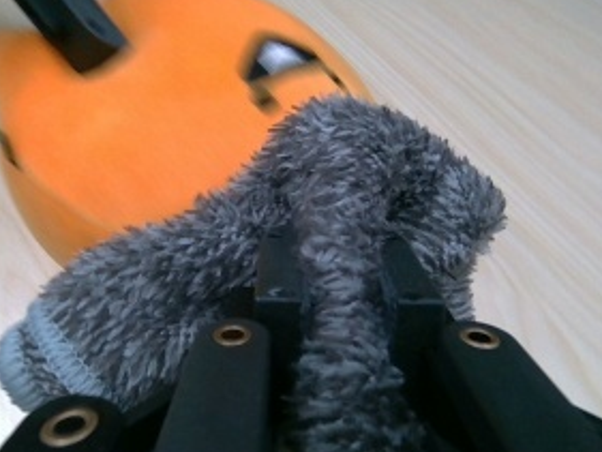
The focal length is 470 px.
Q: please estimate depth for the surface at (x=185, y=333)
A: 9 cm
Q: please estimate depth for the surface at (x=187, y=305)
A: 9 cm
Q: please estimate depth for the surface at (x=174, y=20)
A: 14 cm
